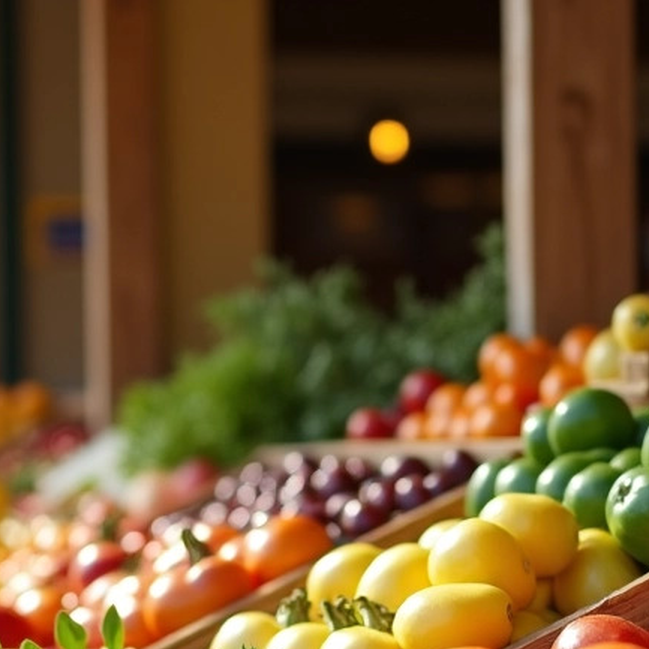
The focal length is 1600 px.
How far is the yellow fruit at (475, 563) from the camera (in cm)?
223.6
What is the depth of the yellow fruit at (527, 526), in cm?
230.1
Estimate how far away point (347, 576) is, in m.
2.596
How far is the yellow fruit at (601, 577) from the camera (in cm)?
229.7
